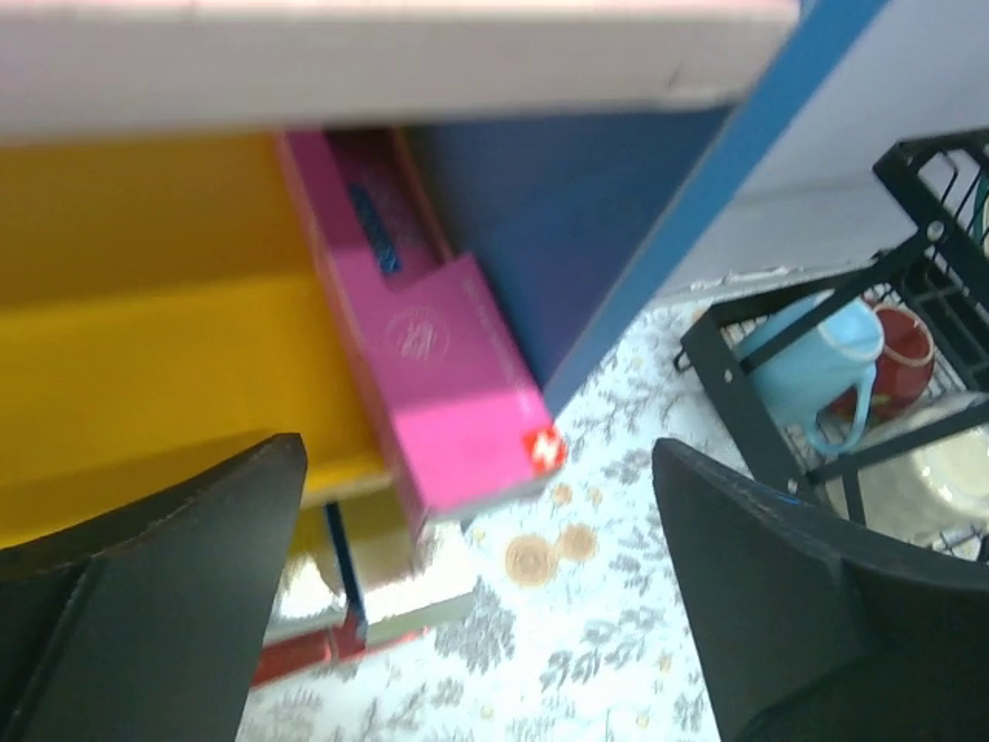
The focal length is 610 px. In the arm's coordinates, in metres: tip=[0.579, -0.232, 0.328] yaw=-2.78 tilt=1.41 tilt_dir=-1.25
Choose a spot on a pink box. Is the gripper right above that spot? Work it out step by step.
Pink box: pixel (469, 436)
Where the gripper would land: (476, 449)
Offset right in the image: about -0.004 m
Offset up in the image: about -0.002 m
Image right, in the arm's axes = (cos(yaw), sin(yaw)) = (cos(-2.78), sin(-2.78)) = (-0.935, -0.354)
Image up, in the arm's axes = (-sin(yaw), cos(yaw)) = (0.354, -0.935)
Move = offset right * image right + offset up * image up = -0.004 * (-0.935, -0.354) + (-0.002) * (0.354, -0.935) = (0.003, 0.003) m
New position = tip + move = (0.579, -0.232) + (0.003, 0.003) = (0.582, -0.229) m
Distance to move = sqrt(0.003^2 + 0.003^2) = 0.004 m
Lined up (within 0.02 m)? 0.004 < 0.02, so yes
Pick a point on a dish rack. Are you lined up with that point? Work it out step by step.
Dish rack: pixel (935, 274)
Where the gripper would land: (476, 449)
Offset right in the image: about 0.293 m
Offset up in the image: about 0.173 m
Image right, in the arm's axes = (cos(yaw), sin(yaw)) = (cos(-2.78), sin(-2.78)) = (-0.935, -0.354)
Image up, in the arm's axes = (-sin(yaw), cos(yaw)) = (0.354, -0.935)
Move = offset right * image right + offset up * image up = 0.293 * (-0.935, -0.354) + 0.173 * (0.354, -0.935) = (-0.213, -0.265) m
New position = tip + move = (0.579, -0.232) + (-0.213, -0.265) = (0.366, -0.497) m
Distance to move = sqrt((-0.213)^2 + (-0.265)^2) = 0.340 m
Lined up (within 0.02 m)? 0.340 >= 0.02, so no
